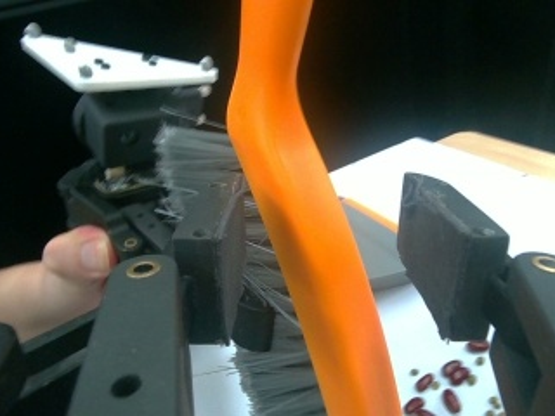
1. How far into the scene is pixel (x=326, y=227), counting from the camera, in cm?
The camera is 8.6 centimeters from pixel (x=326, y=227).
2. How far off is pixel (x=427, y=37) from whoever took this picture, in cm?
Looks like 133.9 centimeters.
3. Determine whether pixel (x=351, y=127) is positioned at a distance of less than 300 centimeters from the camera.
Yes.
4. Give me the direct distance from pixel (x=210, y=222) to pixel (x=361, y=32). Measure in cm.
I get 131.5 centimeters.
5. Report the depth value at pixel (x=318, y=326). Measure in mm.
85 millimeters.
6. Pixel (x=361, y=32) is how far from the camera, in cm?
The camera is 122.1 centimeters from pixel (x=361, y=32).
